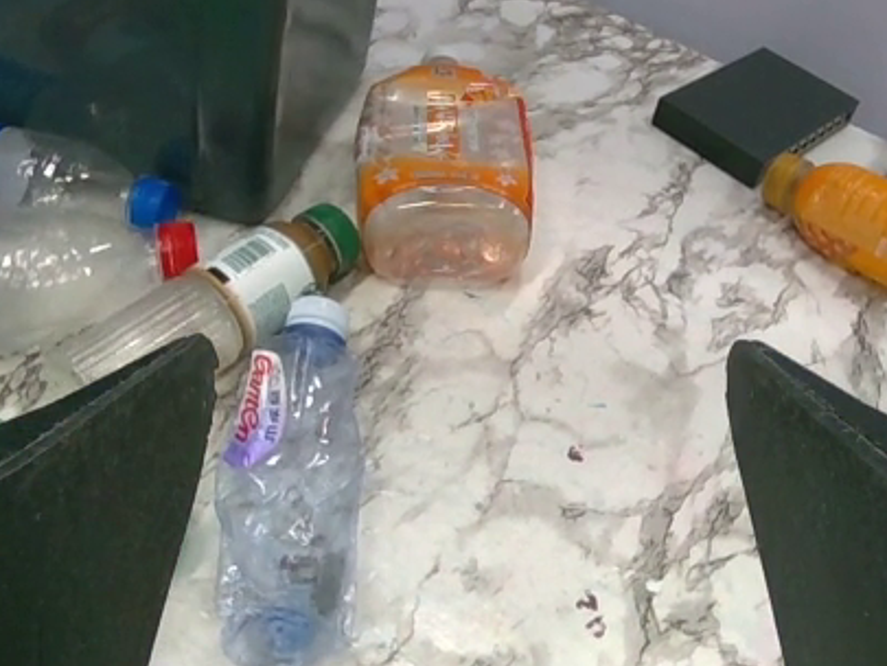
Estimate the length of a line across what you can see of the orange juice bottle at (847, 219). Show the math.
True span ≈ 6.4 cm
Opposite edges: (830, 257), (869, 171)
Span in the image = sqrt((869 - 830)^2 + (257 - 171)^2) = 94 px
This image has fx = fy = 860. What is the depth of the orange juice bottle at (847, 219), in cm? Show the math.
Depth = focal length * true span / span in the image = 860 * 6.4 / 94 = 58.6 cm
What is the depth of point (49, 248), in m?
0.432
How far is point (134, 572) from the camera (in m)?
0.117
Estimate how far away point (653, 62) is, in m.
0.766
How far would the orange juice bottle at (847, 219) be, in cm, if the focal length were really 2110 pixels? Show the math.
Depth = focal length * true span / span in the image = 2110 * 6.4 / 94 = 143.7 cm
